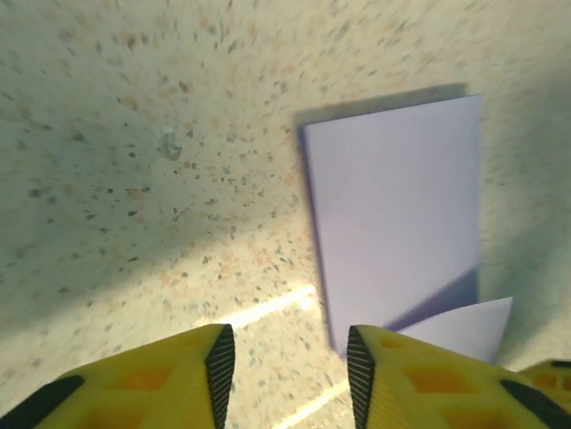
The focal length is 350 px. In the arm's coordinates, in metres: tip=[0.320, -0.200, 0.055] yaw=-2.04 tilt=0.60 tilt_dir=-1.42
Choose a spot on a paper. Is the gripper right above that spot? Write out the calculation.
Paper: at (393, 174)
Going straight down, the gripper lands at: (234, 291)
Gap right in the image ≈ 0.076 m
Gap up in the image ≈ 0.043 m
Image right, in the arm's axes = (cos(yaw), sin(yaw)) = (cos(-2.04), sin(-2.04)) = (-0.452, -0.892)
Image up, in the arm's axes = (-sin(yaw), cos(yaw)) = (0.892, -0.452)
Move = gap right × image right + gap up × image up = 0.076 × (-0.452, -0.892) + 0.043 × (0.892, -0.452) = (0.004, -0.087) m
New position = tip + move = (0.320, -0.200) + (0.004, -0.087) = (0.324, -0.287) m
Length of the move = √(0.004² + (-0.087)²) = 0.087 m
Lined up (within 0.02 m)? 0.087 ≥ 0.02, so no
